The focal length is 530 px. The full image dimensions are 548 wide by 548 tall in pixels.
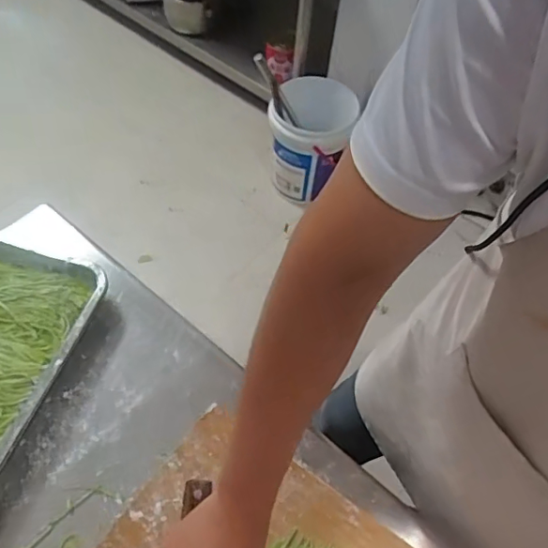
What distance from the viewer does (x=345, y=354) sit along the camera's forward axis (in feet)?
1.487

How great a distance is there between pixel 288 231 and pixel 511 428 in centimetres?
150.8

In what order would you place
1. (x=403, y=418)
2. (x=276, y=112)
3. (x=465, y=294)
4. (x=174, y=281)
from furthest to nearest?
1. (x=174, y=281)
2. (x=276, y=112)
3. (x=403, y=418)
4. (x=465, y=294)

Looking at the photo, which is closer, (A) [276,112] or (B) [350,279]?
(B) [350,279]

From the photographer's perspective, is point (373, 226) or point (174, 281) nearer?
point (373, 226)

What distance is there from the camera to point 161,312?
2.552ft

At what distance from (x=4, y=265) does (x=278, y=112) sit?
1.056 meters

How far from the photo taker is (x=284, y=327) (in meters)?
0.422

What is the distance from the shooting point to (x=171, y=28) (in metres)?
2.170

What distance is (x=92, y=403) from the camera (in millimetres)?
688

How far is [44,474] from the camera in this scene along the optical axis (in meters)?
0.640

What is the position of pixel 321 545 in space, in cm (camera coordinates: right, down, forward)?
(5.2, 29.9, 58.6)

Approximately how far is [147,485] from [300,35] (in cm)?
151.7

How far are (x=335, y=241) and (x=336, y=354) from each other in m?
0.104

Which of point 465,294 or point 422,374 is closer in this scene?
point 465,294

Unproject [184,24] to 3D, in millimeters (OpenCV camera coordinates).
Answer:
(-372, -1033, 2204)

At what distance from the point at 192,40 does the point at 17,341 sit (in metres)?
1.779

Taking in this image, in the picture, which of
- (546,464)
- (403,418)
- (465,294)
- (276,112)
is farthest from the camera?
(276,112)

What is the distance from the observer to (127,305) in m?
0.779

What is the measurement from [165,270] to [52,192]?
1.839ft

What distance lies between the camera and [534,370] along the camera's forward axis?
37.7 centimetres

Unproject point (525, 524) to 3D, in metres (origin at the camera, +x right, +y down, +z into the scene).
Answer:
(0.221, 0.219, 0.465)

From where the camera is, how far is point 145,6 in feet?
7.361
